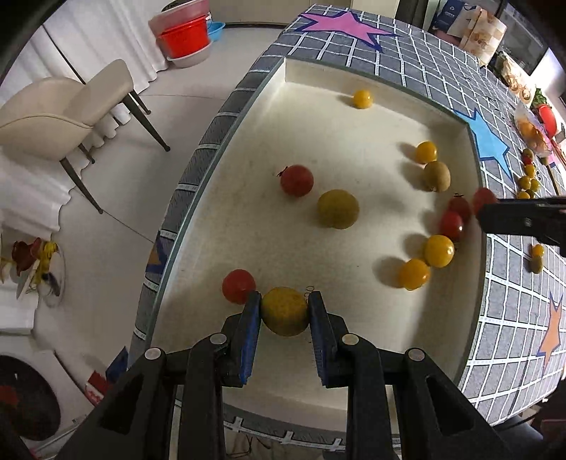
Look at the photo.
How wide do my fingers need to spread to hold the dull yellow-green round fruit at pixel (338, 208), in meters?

Around 0.027 meters.

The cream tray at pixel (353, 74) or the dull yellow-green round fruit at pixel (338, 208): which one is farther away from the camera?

The cream tray.

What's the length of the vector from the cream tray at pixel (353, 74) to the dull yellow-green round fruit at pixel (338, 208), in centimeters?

Around 14.7 centimeters.

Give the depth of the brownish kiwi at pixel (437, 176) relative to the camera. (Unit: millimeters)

Around 136 millimeters.

